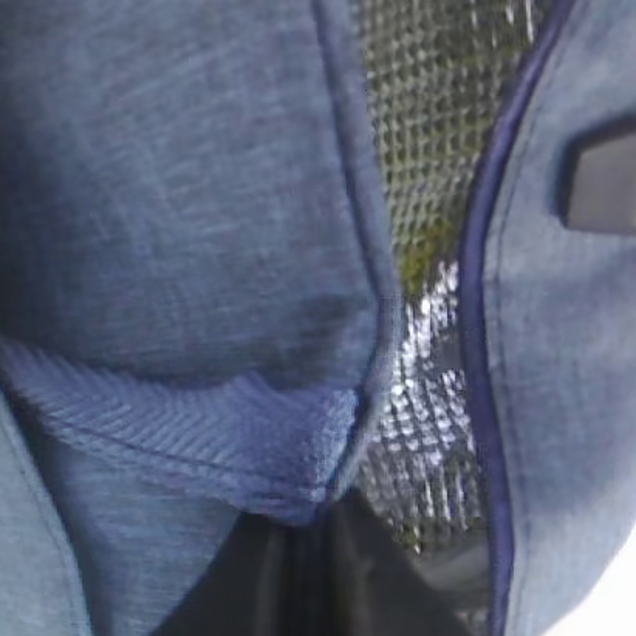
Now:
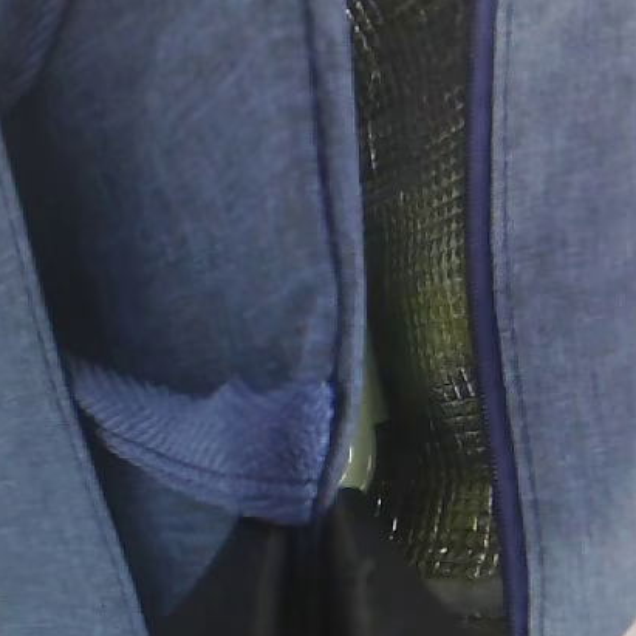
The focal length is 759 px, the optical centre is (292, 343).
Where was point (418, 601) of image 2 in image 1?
on the gripper
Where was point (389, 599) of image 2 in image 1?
on the gripper
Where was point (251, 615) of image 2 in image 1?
on the gripper
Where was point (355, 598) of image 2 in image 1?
on the gripper
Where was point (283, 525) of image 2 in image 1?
on the gripper
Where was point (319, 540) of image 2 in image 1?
on the gripper
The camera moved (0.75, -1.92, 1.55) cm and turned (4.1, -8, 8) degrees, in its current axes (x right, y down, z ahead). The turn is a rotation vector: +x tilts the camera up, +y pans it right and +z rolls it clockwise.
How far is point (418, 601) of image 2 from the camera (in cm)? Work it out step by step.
In image 1: it moves with the camera, so can't triangulate
Estimated depth ≈ 8.6 cm
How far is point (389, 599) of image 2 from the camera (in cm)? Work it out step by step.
In image 1: it moves with the camera, so can't triangulate
Estimated depth ≈ 8.4 cm
